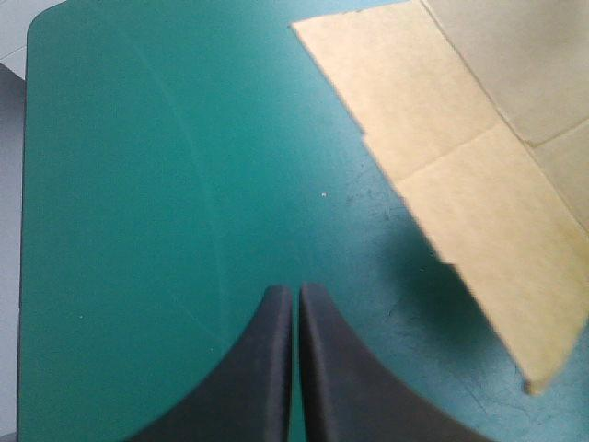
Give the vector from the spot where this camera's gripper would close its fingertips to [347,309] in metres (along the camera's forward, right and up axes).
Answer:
(0.234, 0.042, -0.055)

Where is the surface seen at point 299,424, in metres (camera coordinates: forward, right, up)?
(0.333, 0.006, -0.165)

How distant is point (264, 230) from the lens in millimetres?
396

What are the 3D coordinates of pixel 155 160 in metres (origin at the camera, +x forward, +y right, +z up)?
(0.452, -0.133, 0.037)

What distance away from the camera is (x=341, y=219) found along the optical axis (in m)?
0.382

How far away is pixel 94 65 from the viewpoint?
51.9cm

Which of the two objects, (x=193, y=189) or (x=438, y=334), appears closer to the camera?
(x=438, y=334)

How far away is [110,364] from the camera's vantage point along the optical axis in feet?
1.270

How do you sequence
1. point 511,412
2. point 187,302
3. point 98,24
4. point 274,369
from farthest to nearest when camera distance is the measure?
point 98,24 > point 187,302 > point 511,412 > point 274,369

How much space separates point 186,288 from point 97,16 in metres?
0.362

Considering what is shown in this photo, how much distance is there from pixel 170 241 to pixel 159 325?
74mm

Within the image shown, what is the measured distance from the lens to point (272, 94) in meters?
0.446

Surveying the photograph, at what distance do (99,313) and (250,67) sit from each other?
27.4 cm

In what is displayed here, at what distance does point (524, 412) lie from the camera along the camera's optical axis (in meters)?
0.302

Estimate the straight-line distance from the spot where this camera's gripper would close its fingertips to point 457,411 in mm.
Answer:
249

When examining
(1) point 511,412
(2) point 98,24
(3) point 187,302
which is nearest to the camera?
(1) point 511,412

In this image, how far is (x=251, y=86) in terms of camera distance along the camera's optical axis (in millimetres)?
456

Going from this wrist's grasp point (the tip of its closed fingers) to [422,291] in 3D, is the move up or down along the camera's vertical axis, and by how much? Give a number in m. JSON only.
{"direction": "down", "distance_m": 0.039}

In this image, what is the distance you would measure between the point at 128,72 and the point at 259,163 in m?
0.201

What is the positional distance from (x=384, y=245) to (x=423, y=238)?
31 mm

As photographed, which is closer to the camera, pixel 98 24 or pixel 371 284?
pixel 371 284

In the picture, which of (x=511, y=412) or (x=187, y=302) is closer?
(x=511, y=412)

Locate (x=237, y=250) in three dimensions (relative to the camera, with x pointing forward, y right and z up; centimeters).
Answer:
(39.6, -4.6, -4.5)

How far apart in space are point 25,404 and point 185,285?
0.556 feet

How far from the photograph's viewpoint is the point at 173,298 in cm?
39.4

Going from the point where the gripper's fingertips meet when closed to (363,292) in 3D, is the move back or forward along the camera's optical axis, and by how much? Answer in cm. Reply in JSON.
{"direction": "forward", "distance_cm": 23.6}

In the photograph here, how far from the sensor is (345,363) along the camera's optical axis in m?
0.079
